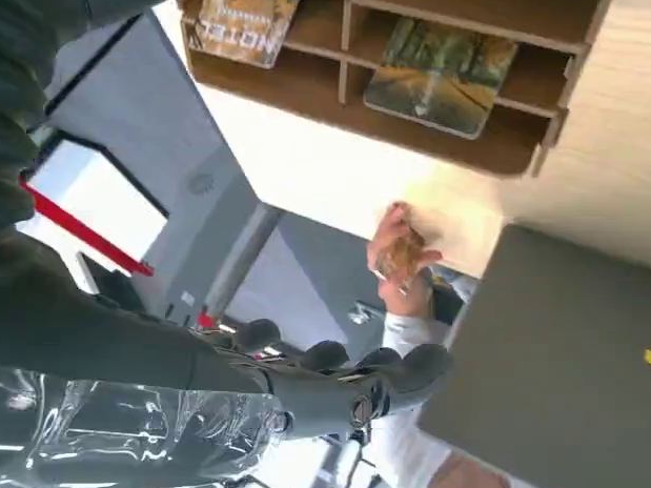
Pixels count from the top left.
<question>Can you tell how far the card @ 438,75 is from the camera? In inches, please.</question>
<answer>The card @ 438,75 sits about 7.4 in away.</answer>
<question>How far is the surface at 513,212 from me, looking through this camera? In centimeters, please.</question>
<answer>Somewhere near 46.6 cm.</answer>
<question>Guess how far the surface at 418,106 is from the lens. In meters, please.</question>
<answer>0.188 m from the camera.</answer>
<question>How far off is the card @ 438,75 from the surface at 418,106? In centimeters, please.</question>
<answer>Straight line: 1.6 cm.</answer>
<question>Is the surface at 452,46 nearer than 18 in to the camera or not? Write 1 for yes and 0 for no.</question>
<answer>1</answer>
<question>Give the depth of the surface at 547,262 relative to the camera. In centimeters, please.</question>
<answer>44.0 cm from the camera.</answer>
